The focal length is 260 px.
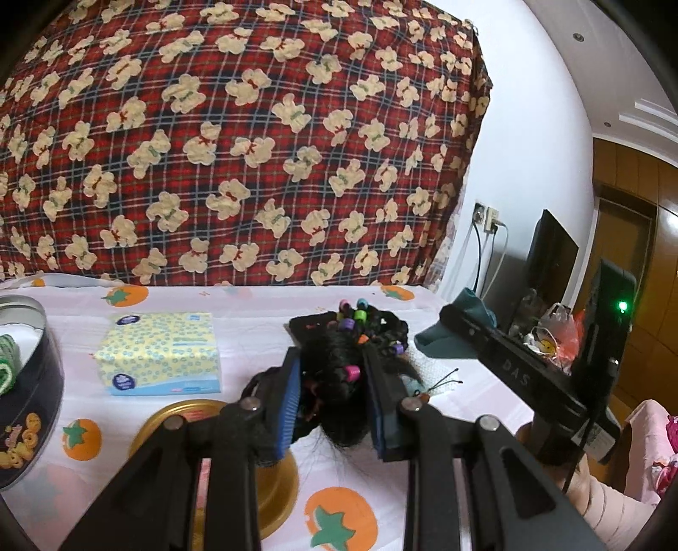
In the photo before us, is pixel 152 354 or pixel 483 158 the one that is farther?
pixel 483 158

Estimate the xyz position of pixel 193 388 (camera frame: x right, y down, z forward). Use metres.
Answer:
(-0.136, 0.097, 0.218)

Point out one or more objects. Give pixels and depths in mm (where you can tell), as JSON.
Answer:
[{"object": "round black tin", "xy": [29, 381]}, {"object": "tissue pack", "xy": [158, 352], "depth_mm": 192}, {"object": "gold tin lid", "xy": [152, 424]}]

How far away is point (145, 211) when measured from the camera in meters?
0.343

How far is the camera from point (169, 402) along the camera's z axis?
0.659ft

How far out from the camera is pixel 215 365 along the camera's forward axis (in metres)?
0.220

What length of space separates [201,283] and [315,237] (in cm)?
25.0

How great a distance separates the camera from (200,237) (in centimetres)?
41.5

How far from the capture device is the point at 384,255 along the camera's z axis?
2.116 ft

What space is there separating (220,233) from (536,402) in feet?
1.587

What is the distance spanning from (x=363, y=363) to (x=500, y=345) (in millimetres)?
93

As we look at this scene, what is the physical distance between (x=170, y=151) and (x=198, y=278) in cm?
24.6

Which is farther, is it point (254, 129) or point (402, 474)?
point (254, 129)

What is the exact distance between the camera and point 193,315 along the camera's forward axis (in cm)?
26.6

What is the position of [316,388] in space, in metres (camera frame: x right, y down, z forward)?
(-0.007, 0.042, 0.106)

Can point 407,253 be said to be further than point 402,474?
Yes

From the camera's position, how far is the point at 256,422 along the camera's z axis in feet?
0.232

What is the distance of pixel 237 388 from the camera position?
9.85 inches
